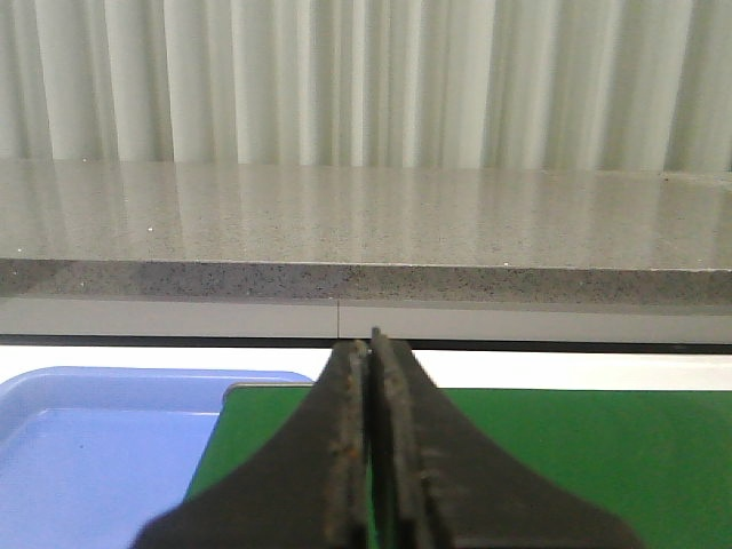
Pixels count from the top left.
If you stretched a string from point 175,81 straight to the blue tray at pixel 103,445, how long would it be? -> 0.765 m.
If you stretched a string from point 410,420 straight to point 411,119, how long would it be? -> 1.013 m.
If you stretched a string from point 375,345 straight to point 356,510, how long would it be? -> 0.054 m.
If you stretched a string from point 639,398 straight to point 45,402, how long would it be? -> 0.461 m.
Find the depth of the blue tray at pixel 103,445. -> 0.429 m.
